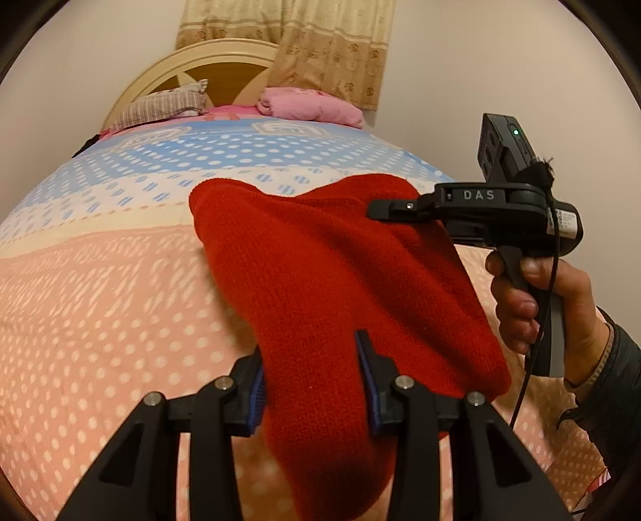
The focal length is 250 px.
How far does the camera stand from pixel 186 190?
0.364 metres

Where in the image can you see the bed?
(100, 304)

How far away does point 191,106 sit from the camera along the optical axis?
105.0 centimetres

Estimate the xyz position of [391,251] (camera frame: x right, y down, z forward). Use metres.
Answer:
(0.054, -0.015, 0.162)

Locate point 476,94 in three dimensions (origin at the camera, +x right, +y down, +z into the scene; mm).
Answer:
(1129, -1232, 1055)

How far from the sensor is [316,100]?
1.082m

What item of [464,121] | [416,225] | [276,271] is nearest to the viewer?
[276,271]

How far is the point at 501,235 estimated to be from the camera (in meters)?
0.146

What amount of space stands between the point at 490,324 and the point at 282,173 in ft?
1.434

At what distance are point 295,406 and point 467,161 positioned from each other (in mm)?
1886

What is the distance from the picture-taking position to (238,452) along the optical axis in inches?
4.86

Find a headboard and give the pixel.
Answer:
(216, 67)

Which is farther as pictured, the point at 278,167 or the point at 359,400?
the point at 278,167

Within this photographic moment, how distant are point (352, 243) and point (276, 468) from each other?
0.522 ft

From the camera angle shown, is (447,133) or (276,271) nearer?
(276,271)

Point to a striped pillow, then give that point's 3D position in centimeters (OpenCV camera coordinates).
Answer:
(164,104), at (-85.4, -97.2, 96.4)

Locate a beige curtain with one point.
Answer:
(320,43)

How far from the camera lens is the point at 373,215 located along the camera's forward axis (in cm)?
19.2

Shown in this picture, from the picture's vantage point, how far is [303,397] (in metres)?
0.086

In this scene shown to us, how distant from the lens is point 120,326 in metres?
0.173

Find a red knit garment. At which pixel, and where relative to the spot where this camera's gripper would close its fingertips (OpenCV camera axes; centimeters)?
(332, 289), offset (1.0, -2.7, -0.2)

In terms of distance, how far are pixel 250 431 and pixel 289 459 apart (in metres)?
0.031
